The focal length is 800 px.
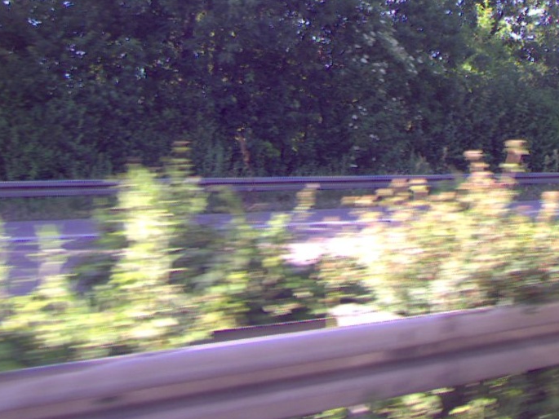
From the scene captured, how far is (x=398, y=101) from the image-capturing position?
2509cm

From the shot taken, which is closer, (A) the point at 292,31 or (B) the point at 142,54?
(B) the point at 142,54

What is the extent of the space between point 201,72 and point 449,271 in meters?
18.2

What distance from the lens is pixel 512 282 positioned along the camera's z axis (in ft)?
11.9

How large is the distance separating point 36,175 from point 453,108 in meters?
13.7

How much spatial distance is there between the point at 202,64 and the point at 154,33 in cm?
160

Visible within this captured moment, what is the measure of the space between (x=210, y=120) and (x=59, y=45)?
14.2ft

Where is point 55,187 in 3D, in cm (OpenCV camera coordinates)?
(-469, -43, 1661)

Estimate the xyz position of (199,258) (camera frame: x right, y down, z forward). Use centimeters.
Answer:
(-44, 25, 439)

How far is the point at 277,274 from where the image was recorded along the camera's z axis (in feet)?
14.2

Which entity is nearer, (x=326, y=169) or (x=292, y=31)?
(x=326, y=169)

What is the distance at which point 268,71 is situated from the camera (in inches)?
1012

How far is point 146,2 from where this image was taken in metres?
21.5

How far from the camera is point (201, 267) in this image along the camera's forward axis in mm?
4469

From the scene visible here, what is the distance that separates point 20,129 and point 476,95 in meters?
15.1

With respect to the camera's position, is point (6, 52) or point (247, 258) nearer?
point (247, 258)

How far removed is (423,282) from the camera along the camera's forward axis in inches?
138

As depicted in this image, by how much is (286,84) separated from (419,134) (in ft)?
15.3

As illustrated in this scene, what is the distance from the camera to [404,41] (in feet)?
80.9

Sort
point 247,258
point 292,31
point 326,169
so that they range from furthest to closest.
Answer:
point 292,31 > point 326,169 > point 247,258

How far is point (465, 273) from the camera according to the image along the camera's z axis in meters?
3.48

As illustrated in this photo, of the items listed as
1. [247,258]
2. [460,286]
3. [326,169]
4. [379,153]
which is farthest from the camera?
[379,153]

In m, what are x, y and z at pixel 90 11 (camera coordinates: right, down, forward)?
(-4.75, -4.78, 19.66)
